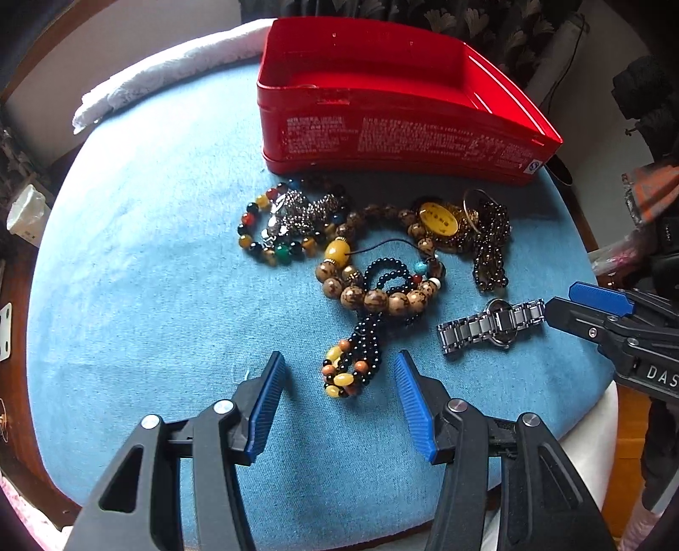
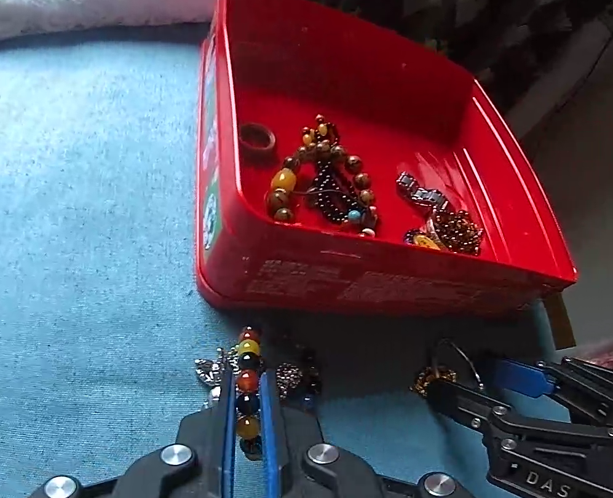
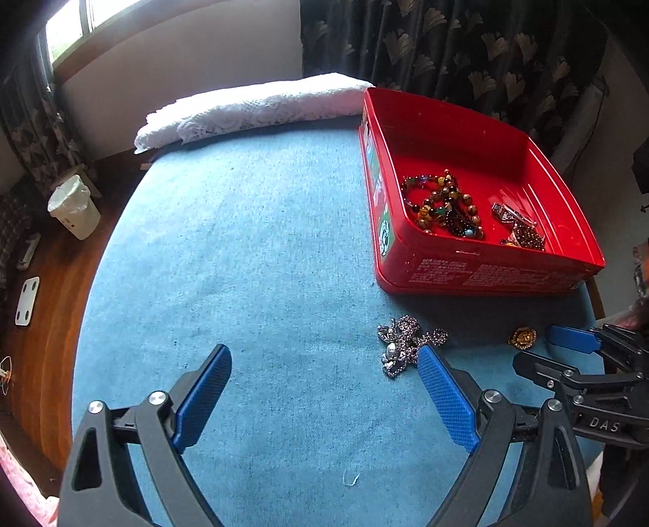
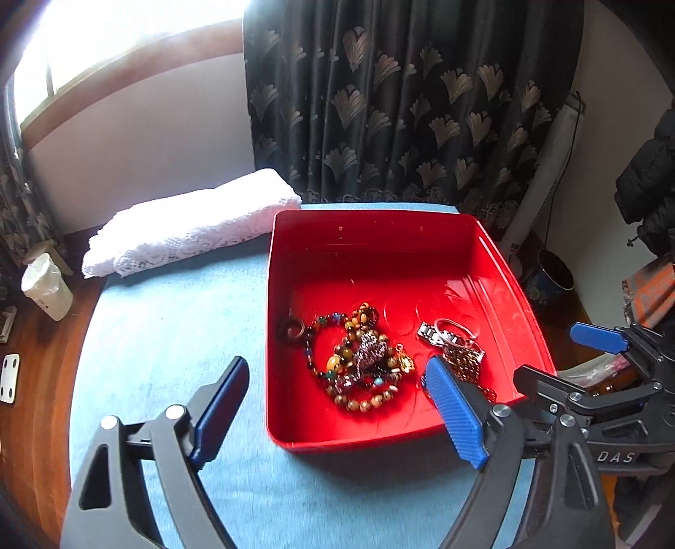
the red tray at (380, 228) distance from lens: 30.0 centimetres
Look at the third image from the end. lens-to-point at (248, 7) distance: 24.4 centimetres
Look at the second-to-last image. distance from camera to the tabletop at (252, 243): 19.1 centimetres
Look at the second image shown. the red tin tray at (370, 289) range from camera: 16.9 centimetres
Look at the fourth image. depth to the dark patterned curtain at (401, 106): 65.6 centimetres
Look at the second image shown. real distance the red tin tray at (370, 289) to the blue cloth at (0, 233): 17.7 centimetres
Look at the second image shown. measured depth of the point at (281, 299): 16.5 centimetres
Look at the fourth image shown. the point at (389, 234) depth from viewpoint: 30.8 centimetres
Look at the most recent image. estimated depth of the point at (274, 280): 23.7 centimetres
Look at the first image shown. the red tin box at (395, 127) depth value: 13.9 centimetres
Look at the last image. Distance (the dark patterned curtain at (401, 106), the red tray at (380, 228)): 63.5 centimetres
